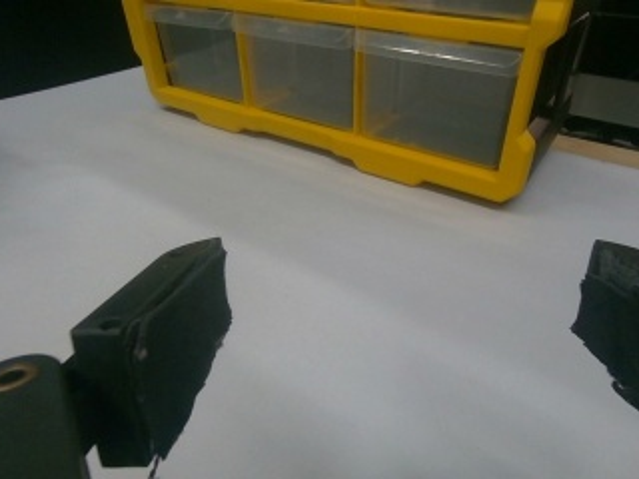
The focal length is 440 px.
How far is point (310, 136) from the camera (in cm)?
37.0
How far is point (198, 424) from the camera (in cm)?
17.3
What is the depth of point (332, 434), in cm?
17.1
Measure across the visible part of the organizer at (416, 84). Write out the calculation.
True span ~ 39.5 cm
Edge pixels: (158, 100), (568, 100)
Span in pixels = 568 - 158 = 410 px
